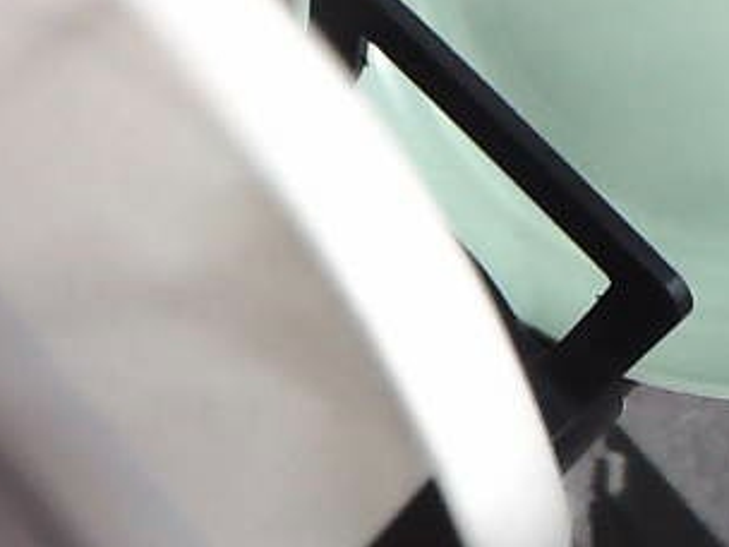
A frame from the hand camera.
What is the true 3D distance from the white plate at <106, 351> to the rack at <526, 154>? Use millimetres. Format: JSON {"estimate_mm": 90}
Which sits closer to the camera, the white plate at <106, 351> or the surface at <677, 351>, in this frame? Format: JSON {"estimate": "white plate at <106, 351>"}
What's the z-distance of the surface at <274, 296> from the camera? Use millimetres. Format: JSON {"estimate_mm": 151}
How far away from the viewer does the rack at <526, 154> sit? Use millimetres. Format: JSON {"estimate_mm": 219}
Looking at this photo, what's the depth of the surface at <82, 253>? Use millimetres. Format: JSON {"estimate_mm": 171}
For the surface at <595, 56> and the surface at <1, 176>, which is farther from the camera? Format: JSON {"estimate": "surface at <595, 56>"}
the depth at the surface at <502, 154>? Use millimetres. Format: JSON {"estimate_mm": 225}
